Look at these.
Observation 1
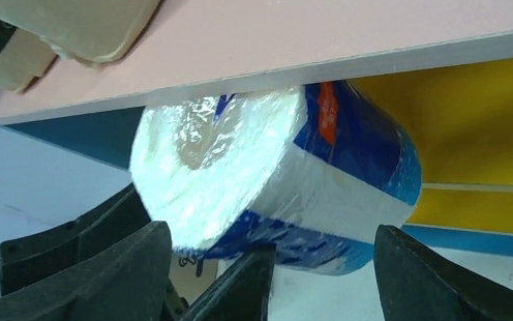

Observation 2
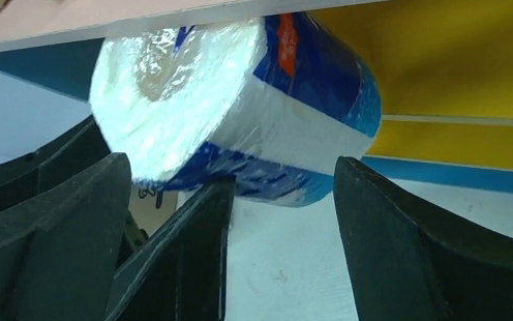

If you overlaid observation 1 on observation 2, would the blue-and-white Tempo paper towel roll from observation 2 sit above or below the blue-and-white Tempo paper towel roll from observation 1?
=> above
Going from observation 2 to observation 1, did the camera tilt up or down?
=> up
